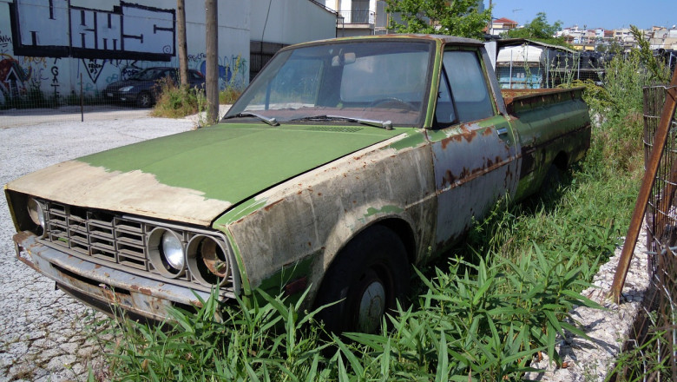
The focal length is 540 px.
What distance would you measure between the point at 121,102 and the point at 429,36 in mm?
18016

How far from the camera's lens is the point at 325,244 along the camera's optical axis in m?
2.33

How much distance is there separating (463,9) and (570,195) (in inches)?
554

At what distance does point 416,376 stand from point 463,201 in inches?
63.3

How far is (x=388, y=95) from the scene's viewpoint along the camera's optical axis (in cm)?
348

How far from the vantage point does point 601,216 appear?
177 inches

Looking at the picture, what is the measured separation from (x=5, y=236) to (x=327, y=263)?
351 cm

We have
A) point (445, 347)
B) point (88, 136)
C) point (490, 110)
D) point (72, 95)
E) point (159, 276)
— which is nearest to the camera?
point (445, 347)

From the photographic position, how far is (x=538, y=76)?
9.64 metres

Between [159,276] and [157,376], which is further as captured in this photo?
[159,276]

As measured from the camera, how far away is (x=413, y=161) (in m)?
2.94

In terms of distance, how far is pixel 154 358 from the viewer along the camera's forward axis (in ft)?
6.45

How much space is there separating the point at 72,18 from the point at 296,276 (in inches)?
821

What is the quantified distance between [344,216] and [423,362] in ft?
2.37

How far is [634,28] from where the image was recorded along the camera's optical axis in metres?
3.06

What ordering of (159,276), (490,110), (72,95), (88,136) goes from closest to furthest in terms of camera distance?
(159,276) → (490,110) → (88,136) → (72,95)

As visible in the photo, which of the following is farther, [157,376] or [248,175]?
[248,175]

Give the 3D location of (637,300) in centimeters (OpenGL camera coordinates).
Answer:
(151, -55, -273)

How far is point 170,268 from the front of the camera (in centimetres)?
233

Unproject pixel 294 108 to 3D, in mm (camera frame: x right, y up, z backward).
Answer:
(-299, 560, -3686)

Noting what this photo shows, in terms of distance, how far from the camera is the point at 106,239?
2459mm

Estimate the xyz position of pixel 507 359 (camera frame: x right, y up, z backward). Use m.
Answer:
(0.60, -0.60, -1.92)

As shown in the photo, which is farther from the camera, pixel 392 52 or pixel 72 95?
pixel 72 95
